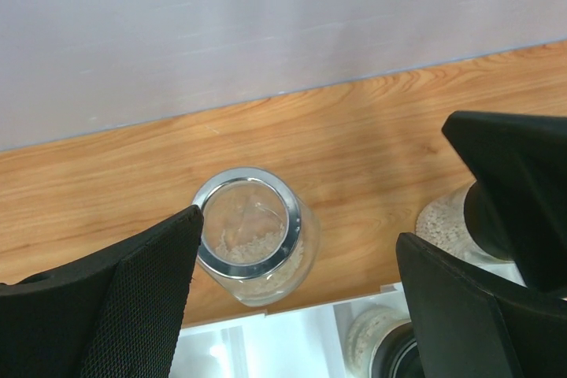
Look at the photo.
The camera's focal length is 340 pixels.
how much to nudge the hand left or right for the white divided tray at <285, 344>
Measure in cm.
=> 1 to the left
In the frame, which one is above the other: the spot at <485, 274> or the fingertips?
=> the fingertips
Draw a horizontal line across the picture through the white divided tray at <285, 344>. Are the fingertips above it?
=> yes
